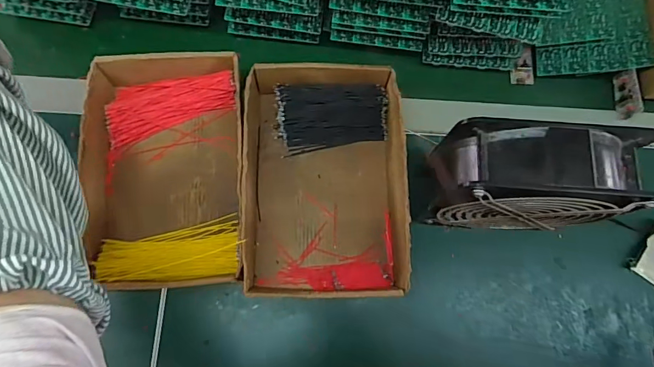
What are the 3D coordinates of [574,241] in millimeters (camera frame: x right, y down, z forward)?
(256, 60, 417)

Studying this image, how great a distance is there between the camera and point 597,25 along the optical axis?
453 mm

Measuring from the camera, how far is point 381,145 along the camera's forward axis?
1.417 feet

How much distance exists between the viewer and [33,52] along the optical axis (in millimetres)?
526

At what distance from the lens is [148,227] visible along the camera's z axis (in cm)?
40.5

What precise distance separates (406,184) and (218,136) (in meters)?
0.20

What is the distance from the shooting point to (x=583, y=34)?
454 mm

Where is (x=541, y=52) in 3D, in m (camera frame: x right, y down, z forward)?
(0.254, -0.155, 0.478)

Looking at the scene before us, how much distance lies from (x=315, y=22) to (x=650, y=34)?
38.7cm

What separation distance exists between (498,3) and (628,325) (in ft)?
1.12

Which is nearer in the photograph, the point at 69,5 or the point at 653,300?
the point at 653,300

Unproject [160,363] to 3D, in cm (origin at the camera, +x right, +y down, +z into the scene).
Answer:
(-15.7, 17.0, 38.0)

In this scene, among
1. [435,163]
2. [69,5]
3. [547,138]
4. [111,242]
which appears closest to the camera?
[547,138]

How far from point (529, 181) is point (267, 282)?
0.25 metres

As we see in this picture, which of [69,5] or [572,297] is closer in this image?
[572,297]

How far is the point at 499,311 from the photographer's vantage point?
1.332 ft

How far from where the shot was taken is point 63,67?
1.806ft

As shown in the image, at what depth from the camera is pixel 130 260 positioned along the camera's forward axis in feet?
1.24

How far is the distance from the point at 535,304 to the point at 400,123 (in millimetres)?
227

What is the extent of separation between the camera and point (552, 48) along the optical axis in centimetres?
47.4

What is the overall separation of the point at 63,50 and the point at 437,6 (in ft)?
1.59

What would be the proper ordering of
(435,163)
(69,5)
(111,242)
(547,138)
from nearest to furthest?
(547,138), (435,163), (111,242), (69,5)

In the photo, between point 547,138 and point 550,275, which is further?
point 550,275
